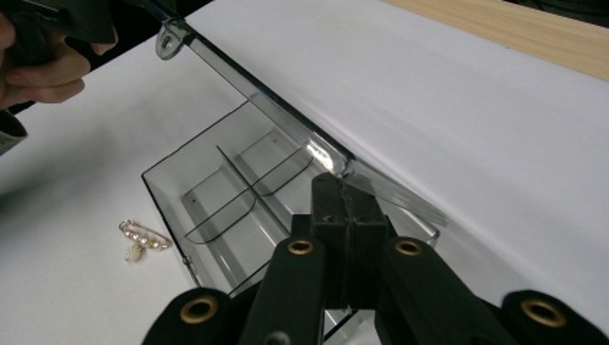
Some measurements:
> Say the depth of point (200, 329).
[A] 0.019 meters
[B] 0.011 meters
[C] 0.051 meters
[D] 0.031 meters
[C] 0.051 meters
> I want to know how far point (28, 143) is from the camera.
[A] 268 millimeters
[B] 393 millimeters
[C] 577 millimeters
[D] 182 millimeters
[B] 393 millimeters
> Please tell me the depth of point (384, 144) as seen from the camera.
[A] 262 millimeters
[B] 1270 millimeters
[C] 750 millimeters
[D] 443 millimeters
[A] 262 millimeters
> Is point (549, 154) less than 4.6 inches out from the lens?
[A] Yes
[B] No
[B] No
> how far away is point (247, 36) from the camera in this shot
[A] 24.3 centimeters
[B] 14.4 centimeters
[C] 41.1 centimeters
[C] 41.1 centimeters
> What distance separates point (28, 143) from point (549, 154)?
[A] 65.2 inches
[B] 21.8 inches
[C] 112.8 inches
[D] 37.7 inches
[B] 21.8 inches
